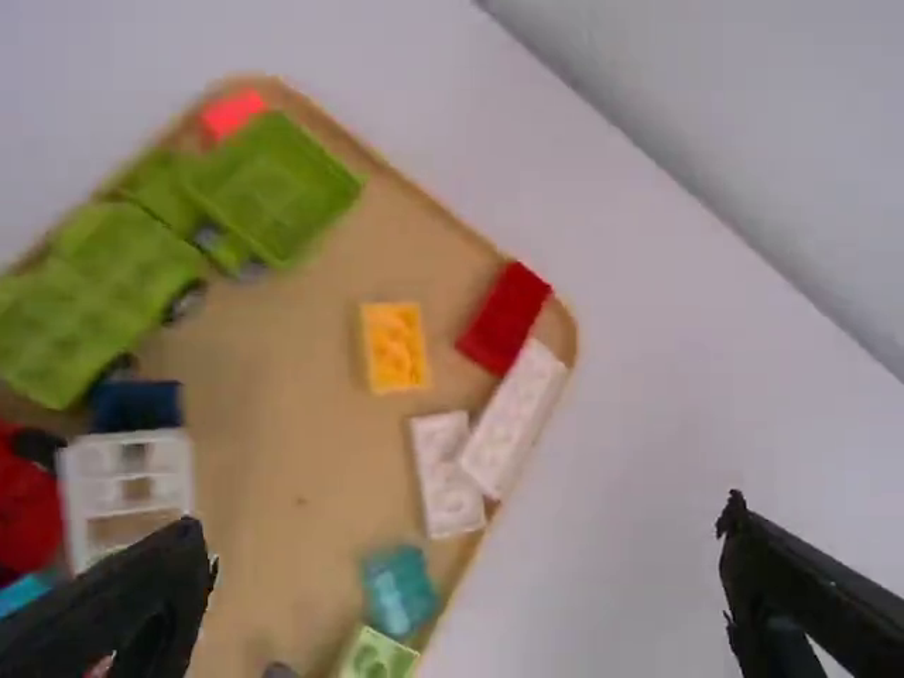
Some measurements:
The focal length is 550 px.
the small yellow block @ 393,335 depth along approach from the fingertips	20.6 centimetres
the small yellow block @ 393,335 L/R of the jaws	left
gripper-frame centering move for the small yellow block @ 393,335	4.0 centimetres left; 5.7 centimetres down
